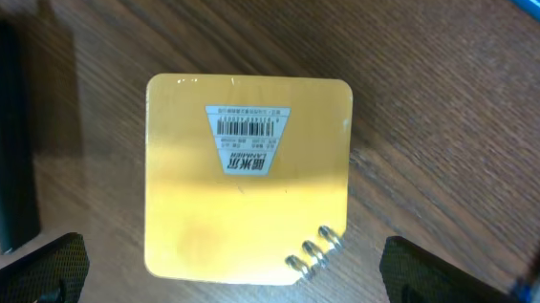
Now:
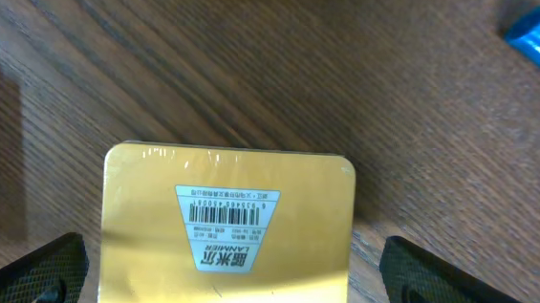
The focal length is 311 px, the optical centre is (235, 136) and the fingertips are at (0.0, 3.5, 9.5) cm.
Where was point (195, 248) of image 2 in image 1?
[222, 156]
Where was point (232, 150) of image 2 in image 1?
[251, 76]
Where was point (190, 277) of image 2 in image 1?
[219, 179]
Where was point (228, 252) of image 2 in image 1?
[249, 158]
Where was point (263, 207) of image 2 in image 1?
[277, 121]
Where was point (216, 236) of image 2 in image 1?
[239, 145]
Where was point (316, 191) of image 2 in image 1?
[320, 108]
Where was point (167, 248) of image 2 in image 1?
[200, 156]
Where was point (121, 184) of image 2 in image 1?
[161, 106]
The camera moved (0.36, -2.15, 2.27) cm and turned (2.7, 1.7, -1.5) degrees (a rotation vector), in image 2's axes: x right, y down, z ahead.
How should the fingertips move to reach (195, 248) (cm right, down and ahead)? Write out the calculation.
In image 1: (222, 156)
Lens distortion: small
With the camera's turn undone = (222, 156) rotated by (-2.7, -1.7, 1.5) degrees = (212, 170)
Parallax in y = 170 - 248 = -78 px
Pixels from centre = 170 - 136 = 34 px
Depth = (focal length · move down - pixels from centre · move ahead) / parallax = (311 · (-2.15) - 34 · 2.27) / (-78) = (-668.65 - 77.18) / (-78) = -745.83 / (-78) = 9.6 cm
Right of the camera = (x - centre x) · depth / focal length = (195 - 235) · 9.6 / 311 = -1.2 cm
Down from the camera = (y - centre y) · depth / focal length = (248 - 136) · 9.6 / 311 = 3.5 cm
Offset = (right, down, depth) - fingertips = (-1.2, 3.5, 9.6) - (0.0, 3.5, 9.5) = (-1.2, 0.0, 0.1) cm
Between the fingers? yes
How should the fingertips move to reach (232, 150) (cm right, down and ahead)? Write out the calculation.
In image 1: (251, 76)
Lens distortion: small
With the camera's turn undone = (251, 76) rotated by (-2.7, -1.7, 1.5) degrees = (243, 91)
Parallax in y = 91 - 150 = -59 px
Pixels from centre = 91 - 136 = -45 px
Depth = (focal length · move down - pixels from centre · move ahead) / parallax = (311 · (-2.15) - (-45) · 2.27) / (-59) = (-668.65 - (-102.15)) / (-59) = -566.5 / (-59) = 9.6 cm
Right of the camera = (x - centre x) · depth / focal length = (232 - 235) · 9.6 / 311 = -0.1 cm
Down from the camera = (y - centre y) · depth / focal length = (150 - 136) · 9.6 / 311 = 0.4 cm
Offset = (right, down, depth) - fingertips = (-0.1, 0.4, 9.6) - (0.0, 3.5, 9.5) = (-0.1, -3.1, 0.1) cm
Between the fingers? no
